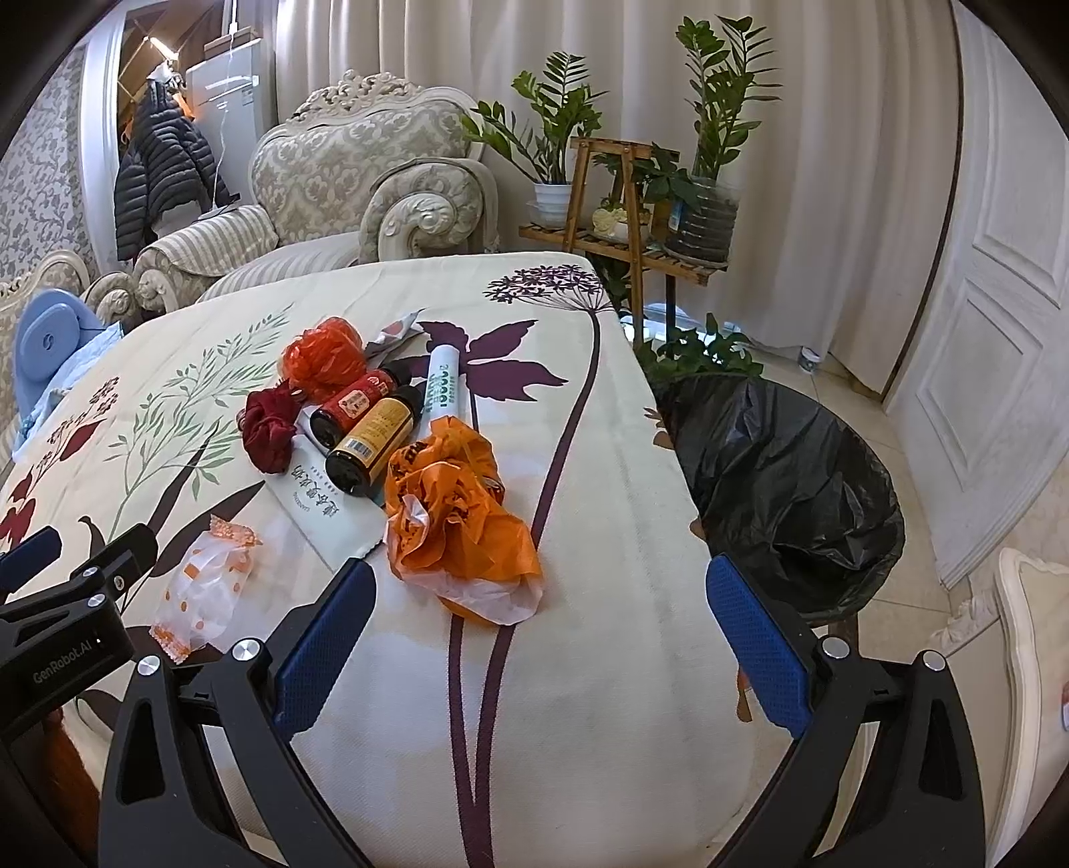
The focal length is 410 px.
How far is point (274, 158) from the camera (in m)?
1.159
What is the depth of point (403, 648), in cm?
12.9
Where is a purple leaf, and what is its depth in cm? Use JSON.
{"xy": [502, 378], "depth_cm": 24.7}
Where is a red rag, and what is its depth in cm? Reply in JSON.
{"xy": [272, 411], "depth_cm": 19.9}
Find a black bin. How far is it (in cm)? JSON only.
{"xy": [792, 495], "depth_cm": 35.7}
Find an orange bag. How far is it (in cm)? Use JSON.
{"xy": [454, 541], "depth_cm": 13.0}
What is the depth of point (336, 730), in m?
0.103
